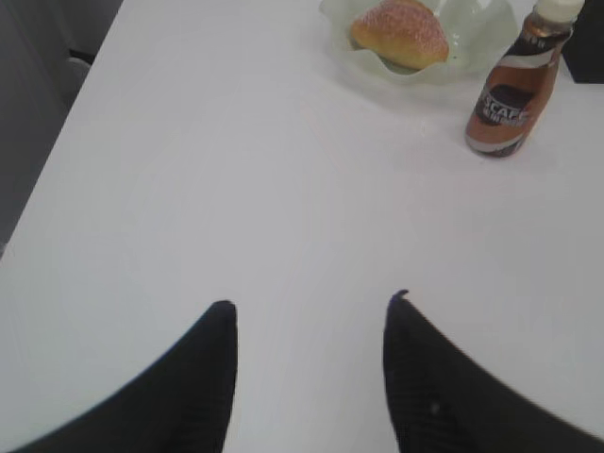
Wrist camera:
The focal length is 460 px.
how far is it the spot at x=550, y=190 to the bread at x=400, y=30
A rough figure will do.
~22 centimeters
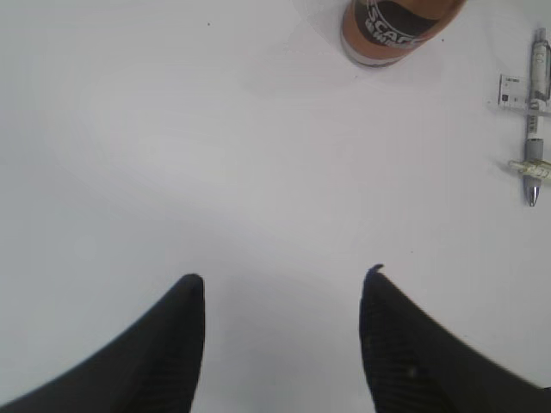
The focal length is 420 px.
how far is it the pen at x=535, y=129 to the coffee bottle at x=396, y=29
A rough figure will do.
~17 centimeters
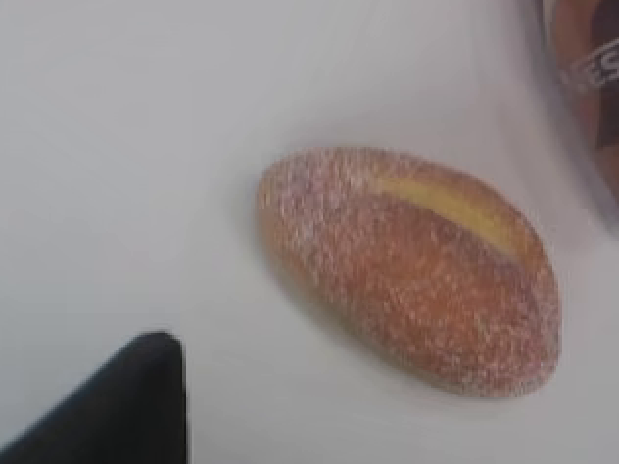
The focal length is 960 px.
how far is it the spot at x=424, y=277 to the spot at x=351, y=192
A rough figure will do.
~3 centimeters
